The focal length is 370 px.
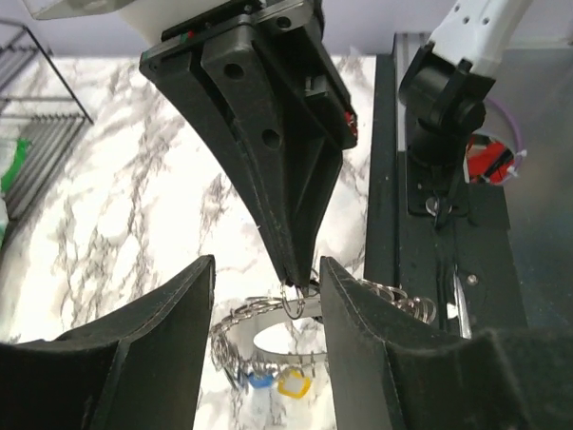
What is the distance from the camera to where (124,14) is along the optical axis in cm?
14.8

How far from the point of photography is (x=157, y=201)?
510 millimetres

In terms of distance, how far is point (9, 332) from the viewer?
1.364 ft

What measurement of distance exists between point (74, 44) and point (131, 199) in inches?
20.02

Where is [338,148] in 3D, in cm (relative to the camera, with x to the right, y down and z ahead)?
(3.0, -3.8, 21.4)

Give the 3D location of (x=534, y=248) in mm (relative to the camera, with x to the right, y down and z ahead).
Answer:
(275, 37, 412)

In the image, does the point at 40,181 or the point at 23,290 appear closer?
the point at 23,290

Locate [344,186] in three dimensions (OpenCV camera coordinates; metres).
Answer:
(0.076, -0.037, 0.493)

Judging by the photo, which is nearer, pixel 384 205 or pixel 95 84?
pixel 384 205

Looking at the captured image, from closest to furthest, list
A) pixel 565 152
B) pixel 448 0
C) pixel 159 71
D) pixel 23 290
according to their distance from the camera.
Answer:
pixel 159 71 < pixel 23 290 < pixel 565 152 < pixel 448 0

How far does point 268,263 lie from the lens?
1.431ft

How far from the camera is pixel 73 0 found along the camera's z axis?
12.8cm

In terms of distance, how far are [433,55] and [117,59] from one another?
0.629m

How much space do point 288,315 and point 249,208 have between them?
0.220 ft

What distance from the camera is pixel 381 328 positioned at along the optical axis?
0.078m

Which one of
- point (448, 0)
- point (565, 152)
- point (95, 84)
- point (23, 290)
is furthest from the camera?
point (95, 84)

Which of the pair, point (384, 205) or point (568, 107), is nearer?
point (384, 205)

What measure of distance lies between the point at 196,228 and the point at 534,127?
48.5cm

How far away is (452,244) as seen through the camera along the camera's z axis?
0.425 m

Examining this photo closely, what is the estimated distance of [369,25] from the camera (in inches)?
26.38

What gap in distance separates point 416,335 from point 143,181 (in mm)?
522

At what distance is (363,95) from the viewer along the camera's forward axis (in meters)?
0.600

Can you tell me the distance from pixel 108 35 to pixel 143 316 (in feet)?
2.804
